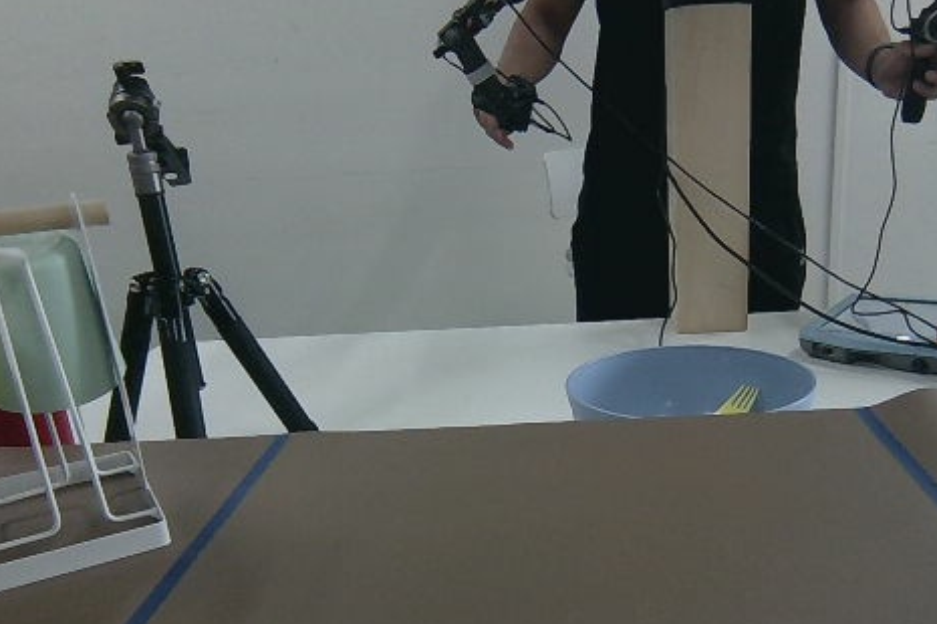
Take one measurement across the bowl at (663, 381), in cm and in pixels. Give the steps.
Real size: about 19.6 cm
Edges: (566, 386), (812, 374)
Size in the image = sqrt((812 - 566)^2 + (386 - 374)^2) = 246 px
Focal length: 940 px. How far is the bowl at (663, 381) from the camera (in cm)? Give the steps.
Distance from the camera = focal length * real size / size in the image = 940 * 19.6 / 246 = 74.9 cm
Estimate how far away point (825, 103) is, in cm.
236.3
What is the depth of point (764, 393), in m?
0.79
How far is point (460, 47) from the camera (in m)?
1.25
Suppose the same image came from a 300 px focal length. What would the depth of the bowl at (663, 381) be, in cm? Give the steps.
Distance from the camera = focal length * real size / size in the image = 300 * 19.6 / 246 = 23.9 cm
